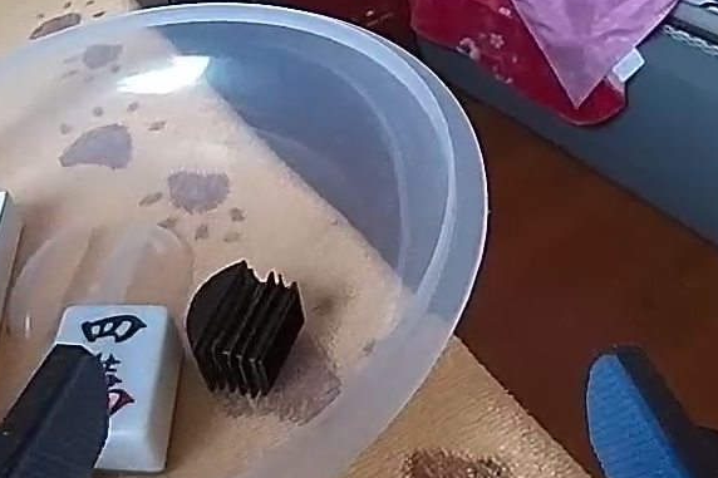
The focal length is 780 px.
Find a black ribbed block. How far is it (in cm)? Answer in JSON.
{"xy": [245, 329], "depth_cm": 17.9}
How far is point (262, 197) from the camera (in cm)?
24.6
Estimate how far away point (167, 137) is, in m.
0.284
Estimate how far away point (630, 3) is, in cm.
103.4
